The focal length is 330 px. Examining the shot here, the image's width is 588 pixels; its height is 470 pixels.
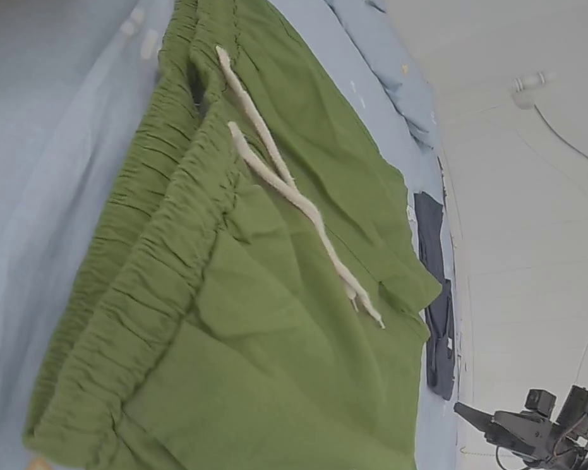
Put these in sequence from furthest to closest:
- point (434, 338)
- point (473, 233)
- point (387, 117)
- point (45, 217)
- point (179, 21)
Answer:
1. point (473, 233)
2. point (387, 117)
3. point (434, 338)
4. point (179, 21)
5. point (45, 217)

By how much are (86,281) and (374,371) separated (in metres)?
0.24

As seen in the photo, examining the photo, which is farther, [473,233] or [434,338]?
[473,233]

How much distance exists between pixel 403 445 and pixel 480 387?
2.241ft

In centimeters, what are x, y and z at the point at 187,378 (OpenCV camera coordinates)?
(-3.8, 5.3, 10.9)

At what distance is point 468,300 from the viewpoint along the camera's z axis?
1018mm

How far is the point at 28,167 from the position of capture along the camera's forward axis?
102 millimetres

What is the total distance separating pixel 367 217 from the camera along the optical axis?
28.9cm

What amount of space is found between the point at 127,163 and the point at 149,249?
0.05 metres

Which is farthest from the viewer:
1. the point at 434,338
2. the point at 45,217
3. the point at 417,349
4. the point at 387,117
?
the point at 387,117

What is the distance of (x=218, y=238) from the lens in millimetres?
134

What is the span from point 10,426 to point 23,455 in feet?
0.04

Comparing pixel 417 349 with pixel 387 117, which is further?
pixel 387 117

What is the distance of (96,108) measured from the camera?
0.443ft

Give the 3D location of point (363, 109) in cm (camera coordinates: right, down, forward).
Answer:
(11.5, -20.1, 54.4)

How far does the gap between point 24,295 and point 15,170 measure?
4.9cm

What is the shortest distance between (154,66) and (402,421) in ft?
1.44

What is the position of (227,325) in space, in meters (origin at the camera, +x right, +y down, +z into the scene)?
(-0.026, 0.035, 0.124)

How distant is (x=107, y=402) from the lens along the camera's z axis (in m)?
0.09

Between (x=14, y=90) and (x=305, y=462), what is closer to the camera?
(x=14, y=90)

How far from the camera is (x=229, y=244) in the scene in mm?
137

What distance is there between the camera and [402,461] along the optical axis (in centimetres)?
32.4

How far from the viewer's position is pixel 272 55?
0.23m
